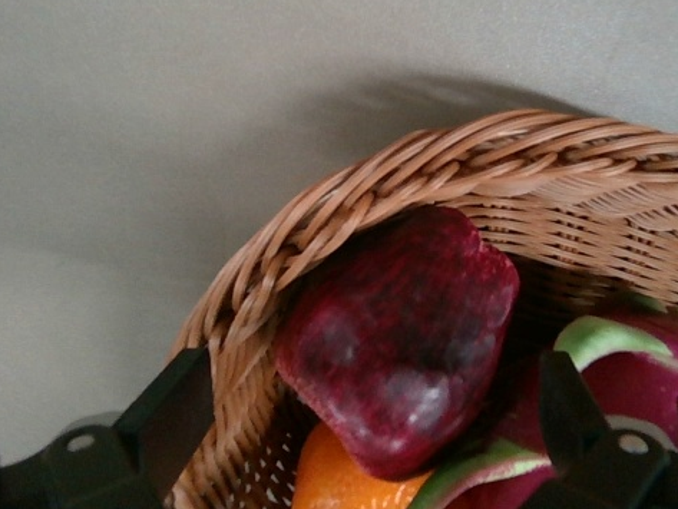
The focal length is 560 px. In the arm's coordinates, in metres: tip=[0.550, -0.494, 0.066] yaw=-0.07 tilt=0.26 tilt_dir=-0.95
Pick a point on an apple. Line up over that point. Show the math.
Apple: pixel (397, 333)
Spot straight below the gripper: (375, 382)
Gap right in the picture ~ 0.007 m
Gap up in the picture ~ 0.018 m
Picture right, in the arm's axes = (cos(yaw), sin(yaw)) = (cos(-0.07), sin(-0.07)) = (0.998, -0.070)
Picture up, in the arm's axes = (-sin(yaw), cos(yaw)) = (0.070, 0.998)
Move = gap right * picture right + gap up * picture up = 0.007 * (0.998, -0.070) + 0.018 * (0.070, 0.998) = (0.008, 0.017) m
Goal = tip + move = (0.550, -0.494) + (0.008, 0.017) = (0.558, -0.477) m
Length of the move = sqrt(0.008**2 + 0.017**2) = 0.019 m
Lined up to begin with (within 0.02 m)? 0.019 < 0.02, so yes
